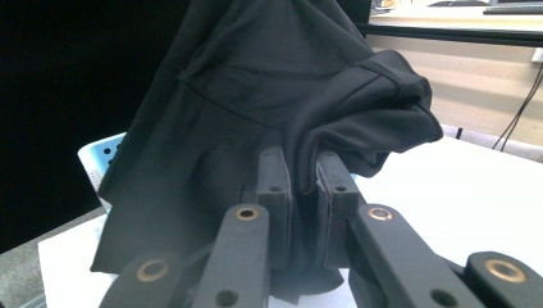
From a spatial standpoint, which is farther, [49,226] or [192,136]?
[49,226]

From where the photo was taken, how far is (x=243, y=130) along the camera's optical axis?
17.0cm

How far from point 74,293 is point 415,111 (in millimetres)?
318

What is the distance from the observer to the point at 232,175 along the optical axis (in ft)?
0.542

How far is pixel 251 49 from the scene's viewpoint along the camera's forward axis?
0.560 ft

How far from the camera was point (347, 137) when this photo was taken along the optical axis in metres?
0.101

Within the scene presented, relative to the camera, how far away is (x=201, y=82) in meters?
0.178

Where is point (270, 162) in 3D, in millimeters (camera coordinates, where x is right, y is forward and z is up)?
(0, 95, -3)

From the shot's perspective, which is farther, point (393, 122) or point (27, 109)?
point (27, 109)

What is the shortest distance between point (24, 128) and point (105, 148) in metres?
0.713

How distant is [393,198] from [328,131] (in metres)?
0.282

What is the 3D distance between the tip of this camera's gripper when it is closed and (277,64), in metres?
0.080

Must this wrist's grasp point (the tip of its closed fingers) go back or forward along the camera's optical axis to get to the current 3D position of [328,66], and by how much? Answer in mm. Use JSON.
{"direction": "forward", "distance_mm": 50}

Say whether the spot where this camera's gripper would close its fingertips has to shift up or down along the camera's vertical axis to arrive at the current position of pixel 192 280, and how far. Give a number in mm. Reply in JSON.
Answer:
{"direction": "down", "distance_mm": 21}

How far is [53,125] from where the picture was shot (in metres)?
0.856

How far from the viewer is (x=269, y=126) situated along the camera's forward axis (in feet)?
0.541

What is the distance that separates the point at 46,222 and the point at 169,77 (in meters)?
1.174

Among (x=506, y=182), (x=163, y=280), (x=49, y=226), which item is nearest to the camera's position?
(x=163, y=280)

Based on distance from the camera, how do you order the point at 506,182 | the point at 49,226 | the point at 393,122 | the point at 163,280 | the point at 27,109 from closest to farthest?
the point at 163,280, the point at 393,122, the point at 506,182, the point at 27,109, the point at 49,226

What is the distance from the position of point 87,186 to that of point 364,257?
46.76 inches

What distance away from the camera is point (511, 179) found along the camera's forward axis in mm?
357

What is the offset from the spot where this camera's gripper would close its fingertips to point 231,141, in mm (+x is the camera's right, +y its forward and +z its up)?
(-33, 59, 14)

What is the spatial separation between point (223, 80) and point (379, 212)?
13.4cm

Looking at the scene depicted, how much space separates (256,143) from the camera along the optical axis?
0.166 meters

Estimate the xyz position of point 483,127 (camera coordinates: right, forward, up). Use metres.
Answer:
(0.959, 1.248, 0.117)

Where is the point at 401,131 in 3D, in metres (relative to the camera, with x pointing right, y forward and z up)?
(0.052, 0.111, 0.009)

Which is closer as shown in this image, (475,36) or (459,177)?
(459,177)
